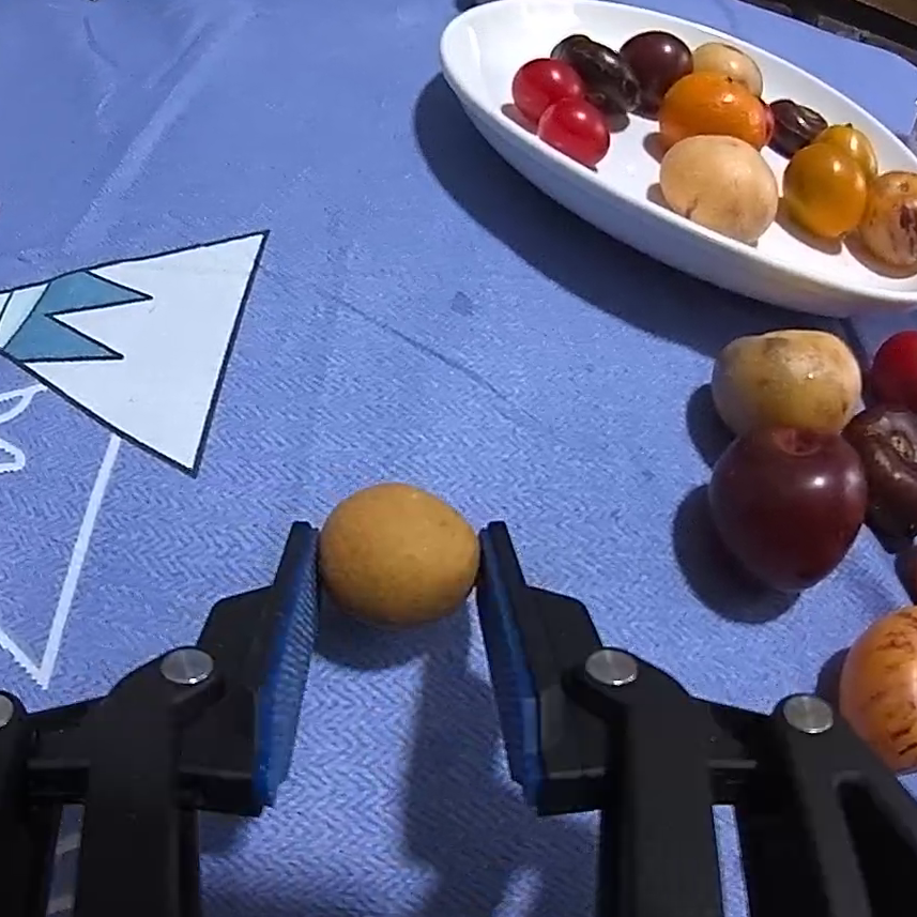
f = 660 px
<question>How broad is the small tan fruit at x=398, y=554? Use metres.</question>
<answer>Around 0.027 metres.</answer>
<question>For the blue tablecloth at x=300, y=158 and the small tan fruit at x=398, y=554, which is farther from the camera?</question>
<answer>The blue tablecloth.</answer>
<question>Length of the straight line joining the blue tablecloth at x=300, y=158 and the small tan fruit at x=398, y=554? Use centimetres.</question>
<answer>Around 18.0 centimetres.</answer>
